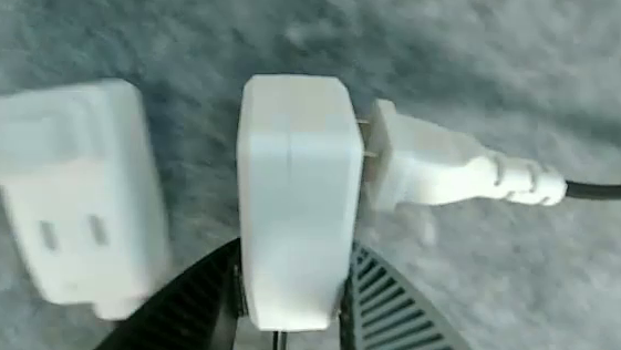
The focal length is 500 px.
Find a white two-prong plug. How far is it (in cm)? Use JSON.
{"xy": [64, 151], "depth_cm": 12.9}
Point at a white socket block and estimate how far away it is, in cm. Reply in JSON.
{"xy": [301, 146], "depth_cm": 9.7}
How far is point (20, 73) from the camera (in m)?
0.17
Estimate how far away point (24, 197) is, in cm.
13.6
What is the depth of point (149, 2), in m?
0.16
